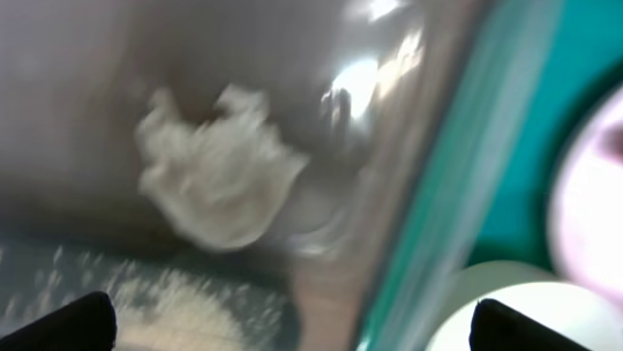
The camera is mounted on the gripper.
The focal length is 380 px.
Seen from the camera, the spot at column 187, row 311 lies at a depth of 25.8 centimetres.
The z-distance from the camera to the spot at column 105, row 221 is 23.6 centimetres.
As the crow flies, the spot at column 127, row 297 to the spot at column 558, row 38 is 31.5 centimetres.
